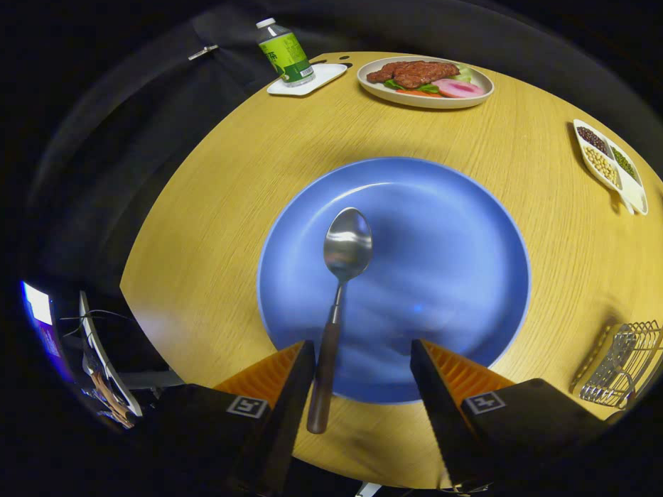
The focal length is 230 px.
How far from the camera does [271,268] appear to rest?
7.36 inches

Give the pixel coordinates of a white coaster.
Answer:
[322, 77]

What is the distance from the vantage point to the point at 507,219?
5.48 inches

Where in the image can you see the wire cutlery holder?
(627,364)

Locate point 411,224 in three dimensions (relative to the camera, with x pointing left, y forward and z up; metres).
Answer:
(-0.065, 0.182, 0.023)

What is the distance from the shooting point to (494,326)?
12.9 centimetres

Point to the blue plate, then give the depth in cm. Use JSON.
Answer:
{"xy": [443, 275], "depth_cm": 16.2}

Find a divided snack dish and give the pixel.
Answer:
(610, 165)

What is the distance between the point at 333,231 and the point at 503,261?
14.2cm

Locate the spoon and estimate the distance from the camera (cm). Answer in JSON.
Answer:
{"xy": [342, 290], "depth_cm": 18.0}

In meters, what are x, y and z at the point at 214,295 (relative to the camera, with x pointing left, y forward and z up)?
(0.129, 0.227, -0.057)

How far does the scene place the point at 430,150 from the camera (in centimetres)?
21.2

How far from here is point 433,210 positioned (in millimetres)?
180

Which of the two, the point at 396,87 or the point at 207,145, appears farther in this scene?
the point at 207,145

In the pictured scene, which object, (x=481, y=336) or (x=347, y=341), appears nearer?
(x=481, y=336)

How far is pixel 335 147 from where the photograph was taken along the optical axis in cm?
25.0

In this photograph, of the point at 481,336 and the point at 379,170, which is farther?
the point at 379,170

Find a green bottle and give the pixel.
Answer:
[285,54]

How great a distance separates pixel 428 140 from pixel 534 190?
0.13 meters

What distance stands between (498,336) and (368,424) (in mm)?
138

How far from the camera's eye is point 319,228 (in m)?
0.20

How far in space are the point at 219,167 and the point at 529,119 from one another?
0.47 m

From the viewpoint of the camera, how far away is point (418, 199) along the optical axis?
0.19m
